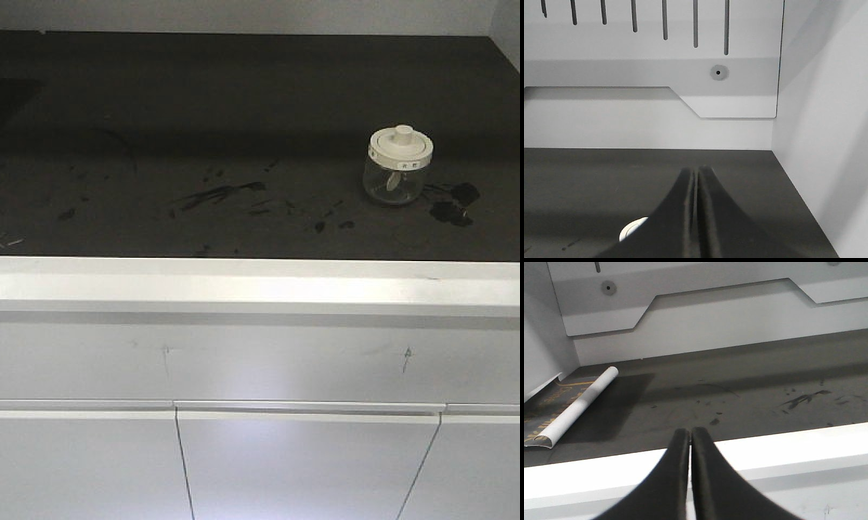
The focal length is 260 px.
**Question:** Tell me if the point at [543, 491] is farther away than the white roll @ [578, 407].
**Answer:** No.

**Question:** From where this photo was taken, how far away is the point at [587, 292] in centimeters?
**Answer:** 99.5 cm.

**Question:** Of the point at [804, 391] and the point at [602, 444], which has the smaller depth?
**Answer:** The point at [602, 444].

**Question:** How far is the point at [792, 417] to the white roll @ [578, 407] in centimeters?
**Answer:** 45.4 cm.

